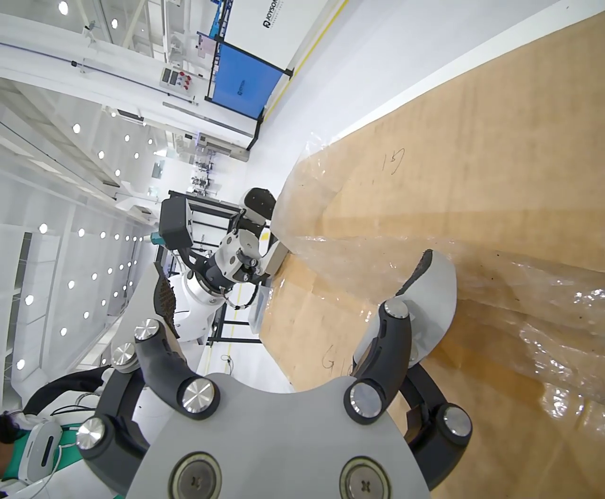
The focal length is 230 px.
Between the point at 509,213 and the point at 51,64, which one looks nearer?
the point at 509,213

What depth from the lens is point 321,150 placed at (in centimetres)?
23.3

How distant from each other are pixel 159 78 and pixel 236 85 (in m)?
1.125

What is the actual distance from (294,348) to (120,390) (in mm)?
166

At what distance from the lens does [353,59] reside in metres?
1.778

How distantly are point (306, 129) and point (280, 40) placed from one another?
1.438 m

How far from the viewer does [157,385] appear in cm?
6.5

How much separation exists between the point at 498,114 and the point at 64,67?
476.5cm

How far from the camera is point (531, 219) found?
7.6 centimetres

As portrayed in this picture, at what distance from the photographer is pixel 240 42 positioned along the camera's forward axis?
9.374 ft

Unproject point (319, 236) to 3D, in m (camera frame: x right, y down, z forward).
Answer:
(0.025, -0.004, 0.198)

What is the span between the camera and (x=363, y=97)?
1582 millimetres

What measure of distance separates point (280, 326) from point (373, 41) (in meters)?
2.125

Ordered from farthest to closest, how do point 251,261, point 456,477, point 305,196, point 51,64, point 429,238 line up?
point 51,64 → point 251,261 → point 305,196 → point 429,238 → point 456,477

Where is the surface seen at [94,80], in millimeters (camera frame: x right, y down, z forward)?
(-2739, -2298, 3010)

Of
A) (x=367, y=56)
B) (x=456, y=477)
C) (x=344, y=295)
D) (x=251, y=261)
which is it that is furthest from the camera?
(x=367, y=56)

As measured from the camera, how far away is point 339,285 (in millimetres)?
181

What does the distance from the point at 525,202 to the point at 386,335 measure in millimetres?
74

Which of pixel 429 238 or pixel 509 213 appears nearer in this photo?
pixel 509 213

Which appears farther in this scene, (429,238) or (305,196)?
(305,196)

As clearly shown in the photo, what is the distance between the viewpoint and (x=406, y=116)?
0.137 meters

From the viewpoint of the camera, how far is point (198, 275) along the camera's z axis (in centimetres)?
33.2

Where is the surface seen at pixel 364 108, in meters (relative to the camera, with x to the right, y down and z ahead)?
(0.524, -0.945, 1.559)
